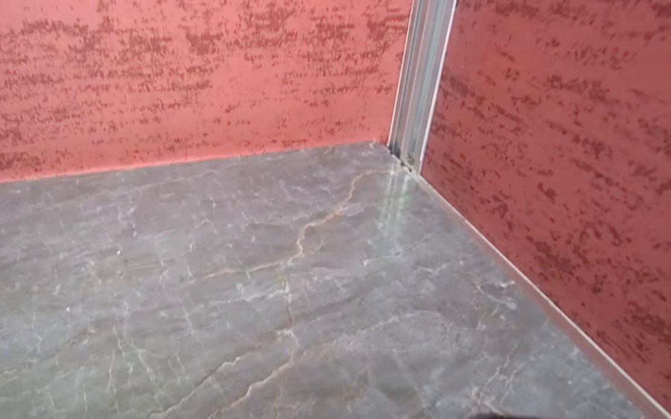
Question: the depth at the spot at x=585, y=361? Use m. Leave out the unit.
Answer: 0.274

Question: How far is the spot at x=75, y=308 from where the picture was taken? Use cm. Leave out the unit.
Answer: 25.3

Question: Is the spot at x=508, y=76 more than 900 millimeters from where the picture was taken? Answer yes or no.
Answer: No.

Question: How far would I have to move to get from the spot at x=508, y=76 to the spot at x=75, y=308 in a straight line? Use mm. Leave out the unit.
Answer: 409

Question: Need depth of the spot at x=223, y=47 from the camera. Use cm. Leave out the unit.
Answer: 42.1

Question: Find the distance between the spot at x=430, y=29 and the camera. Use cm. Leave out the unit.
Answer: 47.7

